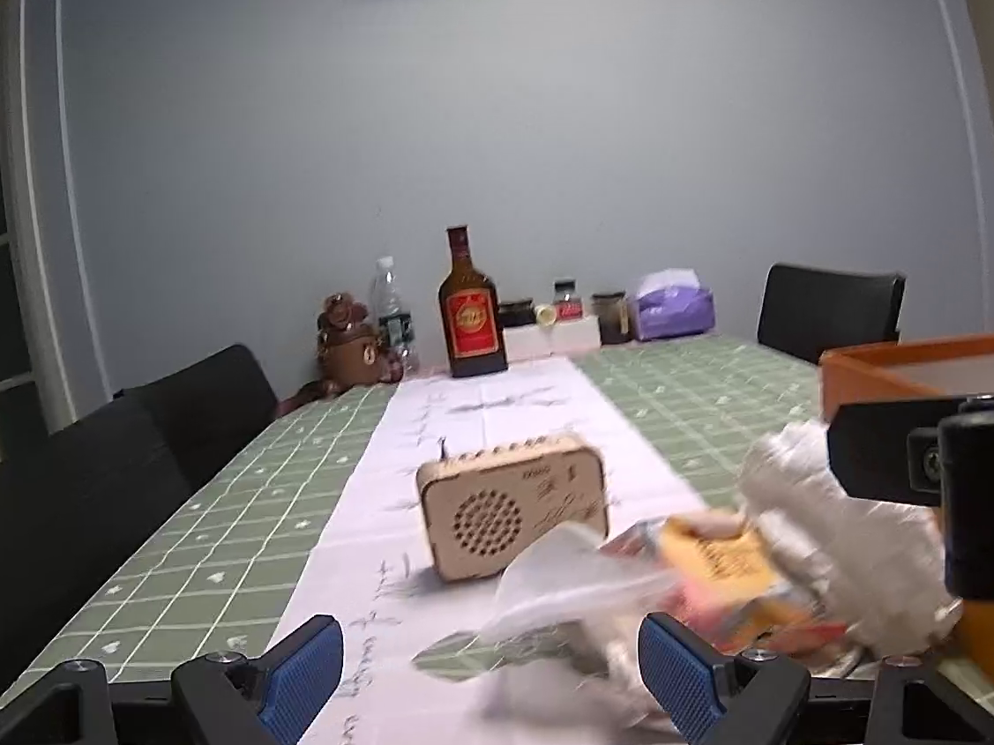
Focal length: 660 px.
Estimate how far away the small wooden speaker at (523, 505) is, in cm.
41.2
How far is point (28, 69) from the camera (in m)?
1.00
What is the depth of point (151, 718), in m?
0.09
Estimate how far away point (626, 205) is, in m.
1.19
